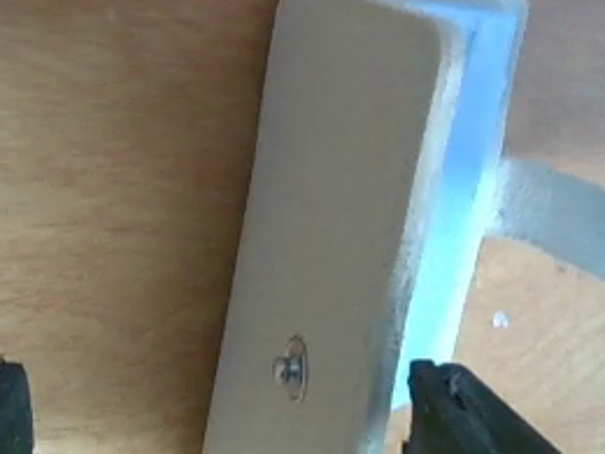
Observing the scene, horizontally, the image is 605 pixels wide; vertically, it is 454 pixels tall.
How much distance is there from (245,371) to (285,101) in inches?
1.93

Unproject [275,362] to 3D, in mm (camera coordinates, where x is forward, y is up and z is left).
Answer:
(153, -22, 5)

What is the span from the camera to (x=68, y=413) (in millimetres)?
162

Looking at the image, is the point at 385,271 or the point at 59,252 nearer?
the point at 385,271

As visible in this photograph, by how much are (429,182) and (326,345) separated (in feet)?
0.11

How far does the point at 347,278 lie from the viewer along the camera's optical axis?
0.423 feet

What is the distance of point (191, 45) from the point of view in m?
0.15

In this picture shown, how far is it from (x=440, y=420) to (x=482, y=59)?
13.9 cm

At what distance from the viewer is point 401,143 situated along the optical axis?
116 millimetres

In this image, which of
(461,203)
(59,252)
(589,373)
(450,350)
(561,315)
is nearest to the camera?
(59,252)

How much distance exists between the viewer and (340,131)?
134 mm

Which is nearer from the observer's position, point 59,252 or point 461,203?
point 59,252

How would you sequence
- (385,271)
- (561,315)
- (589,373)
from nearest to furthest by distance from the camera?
(385,271), (561,315), (589,373)

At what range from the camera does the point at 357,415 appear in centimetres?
12.4

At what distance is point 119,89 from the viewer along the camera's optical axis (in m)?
0.14

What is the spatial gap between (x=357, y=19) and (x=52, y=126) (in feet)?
0.16

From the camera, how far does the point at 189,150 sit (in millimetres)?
161

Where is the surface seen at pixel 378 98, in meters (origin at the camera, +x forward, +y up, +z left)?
(0.123, 0.017, -0.010)

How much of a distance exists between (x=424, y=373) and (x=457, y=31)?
0.135 feet

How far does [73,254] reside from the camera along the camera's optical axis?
0.493 ft

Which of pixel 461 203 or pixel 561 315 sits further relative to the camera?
pixel 561 315

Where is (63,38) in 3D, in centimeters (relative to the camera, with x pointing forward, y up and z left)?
(13.4, 2.8, 3.6)

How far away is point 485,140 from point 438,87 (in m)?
0.11
